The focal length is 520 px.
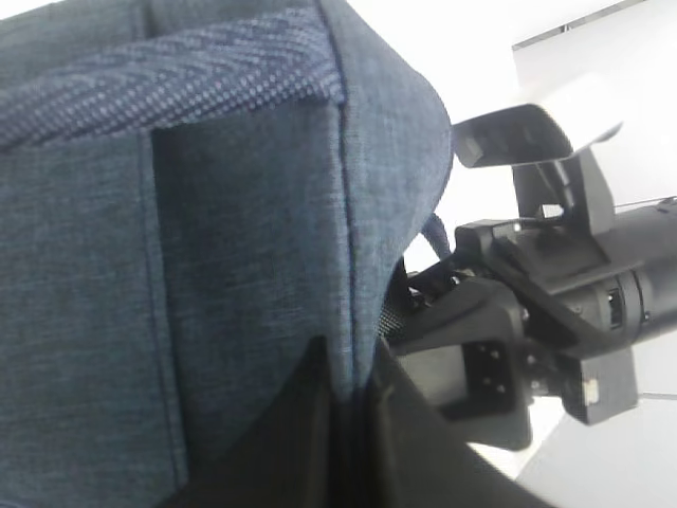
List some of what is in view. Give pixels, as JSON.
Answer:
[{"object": "lunch bag", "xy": [244, 232]}]

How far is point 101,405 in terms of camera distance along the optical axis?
10.6 centimetres

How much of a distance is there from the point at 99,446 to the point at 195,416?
0.019 meters

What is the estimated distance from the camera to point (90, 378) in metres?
0.105

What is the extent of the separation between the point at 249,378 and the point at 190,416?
0.048ft

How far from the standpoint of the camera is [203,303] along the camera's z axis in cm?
10.8

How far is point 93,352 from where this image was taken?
0.345 ft

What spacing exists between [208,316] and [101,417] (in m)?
0.029

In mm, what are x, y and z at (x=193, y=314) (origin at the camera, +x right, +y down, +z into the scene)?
(-30, 16, 108)

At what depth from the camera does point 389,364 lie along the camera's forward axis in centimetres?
10.3

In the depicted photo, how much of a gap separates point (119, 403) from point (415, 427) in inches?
2.42

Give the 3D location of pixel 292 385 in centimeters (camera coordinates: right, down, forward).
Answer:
(-0.8, 2.7, 9.4)

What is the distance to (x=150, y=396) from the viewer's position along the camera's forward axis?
0.106 meters

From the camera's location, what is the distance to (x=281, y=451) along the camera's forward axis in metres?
0.074

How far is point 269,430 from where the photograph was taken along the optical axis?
0.080 m
